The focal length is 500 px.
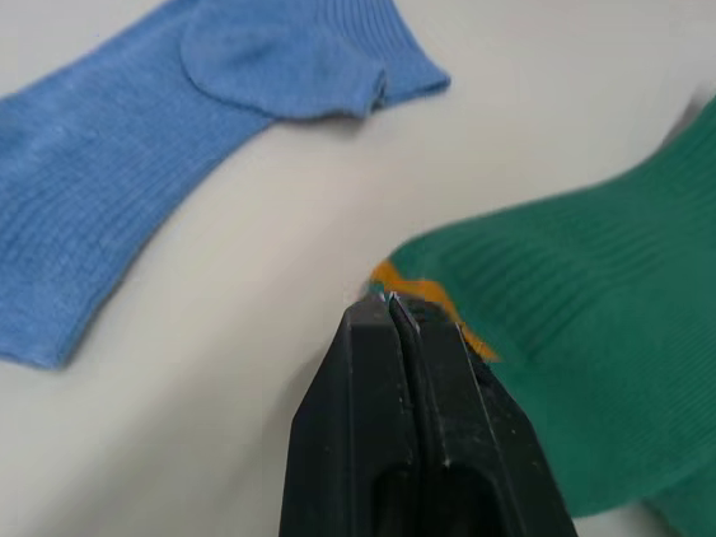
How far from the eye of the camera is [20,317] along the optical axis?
12.2cm

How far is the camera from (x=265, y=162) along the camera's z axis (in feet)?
0.56

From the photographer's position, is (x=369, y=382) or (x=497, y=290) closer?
(x=369, y=382)

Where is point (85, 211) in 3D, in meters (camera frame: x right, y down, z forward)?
(-0.079, -0.017, 0.145)

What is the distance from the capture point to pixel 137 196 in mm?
151

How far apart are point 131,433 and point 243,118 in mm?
110

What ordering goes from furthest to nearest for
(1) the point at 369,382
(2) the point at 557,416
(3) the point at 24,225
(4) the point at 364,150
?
(4) the point at 364,150, (3) the point at 24,225, (2) the point at 557,416, (1) the point at 369,382

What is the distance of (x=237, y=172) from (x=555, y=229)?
0.328ft

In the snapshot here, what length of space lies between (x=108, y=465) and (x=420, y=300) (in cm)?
8.2

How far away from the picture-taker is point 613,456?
0.10 metres

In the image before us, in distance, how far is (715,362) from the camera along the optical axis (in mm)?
113

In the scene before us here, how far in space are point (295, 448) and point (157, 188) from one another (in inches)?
4.56

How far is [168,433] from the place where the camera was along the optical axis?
0.12m

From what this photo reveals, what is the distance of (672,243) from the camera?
0.437ft

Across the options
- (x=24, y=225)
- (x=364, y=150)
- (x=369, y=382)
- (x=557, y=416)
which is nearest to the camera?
(x=369, y=382)

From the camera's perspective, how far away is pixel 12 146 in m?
0.15

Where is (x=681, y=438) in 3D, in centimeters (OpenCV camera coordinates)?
(6.5, 3.4, 10.4)

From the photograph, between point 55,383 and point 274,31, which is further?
point 274,31

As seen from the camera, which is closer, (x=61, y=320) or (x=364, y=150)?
(x=61, y=320)

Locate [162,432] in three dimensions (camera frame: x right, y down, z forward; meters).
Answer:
(-0.046, 0.038, 0.119)

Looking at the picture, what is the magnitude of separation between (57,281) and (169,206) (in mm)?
38

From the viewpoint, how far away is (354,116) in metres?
0.19
